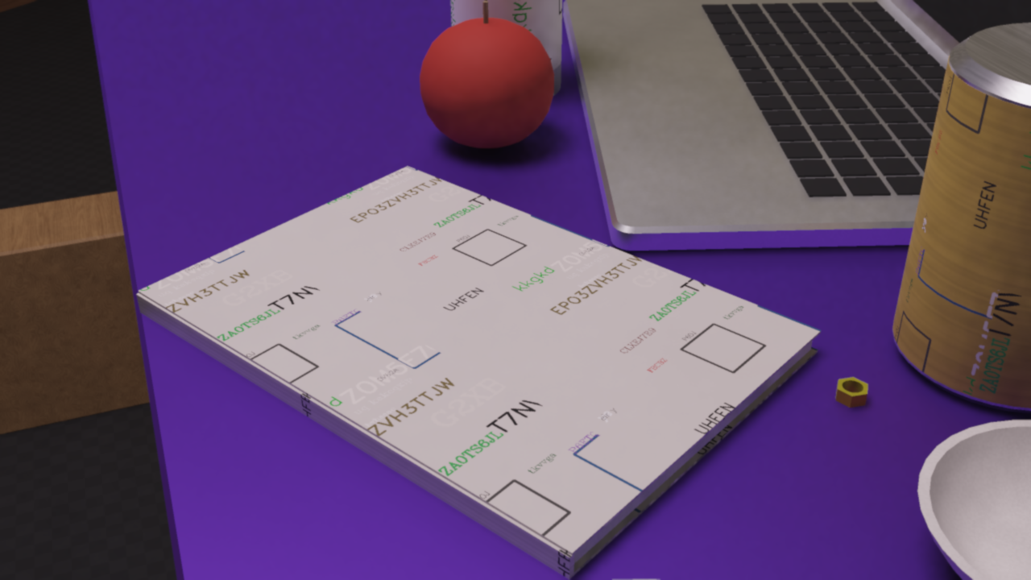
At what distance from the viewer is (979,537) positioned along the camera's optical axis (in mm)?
310

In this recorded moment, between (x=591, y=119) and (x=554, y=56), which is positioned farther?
(x=554, y=56)

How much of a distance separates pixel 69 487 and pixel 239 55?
122.1cm

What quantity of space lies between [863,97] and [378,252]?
277 millimetres

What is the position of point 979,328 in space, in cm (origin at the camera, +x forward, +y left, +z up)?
(35.2, -14.8, -1.2)

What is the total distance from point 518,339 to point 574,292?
3.7 cm

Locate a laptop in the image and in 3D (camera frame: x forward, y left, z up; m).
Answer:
(765,115), at (0.543, -0.123, 0.086)

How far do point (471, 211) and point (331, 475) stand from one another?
0.527ft

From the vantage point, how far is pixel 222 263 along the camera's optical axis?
43.2cm

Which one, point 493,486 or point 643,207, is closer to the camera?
point 493,486

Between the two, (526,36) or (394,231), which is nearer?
(394,231)

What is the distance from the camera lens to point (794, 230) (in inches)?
17.74

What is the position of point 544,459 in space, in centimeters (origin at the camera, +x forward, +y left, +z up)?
(33.2, -0.9, -5.1)

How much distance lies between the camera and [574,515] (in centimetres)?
31.2

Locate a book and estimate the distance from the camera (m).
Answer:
(488, 354), 0.378 m

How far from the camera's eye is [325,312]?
402 mm

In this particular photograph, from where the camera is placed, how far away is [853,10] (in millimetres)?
682

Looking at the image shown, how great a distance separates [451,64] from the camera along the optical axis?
0.508 m

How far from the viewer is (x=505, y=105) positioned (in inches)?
20.01
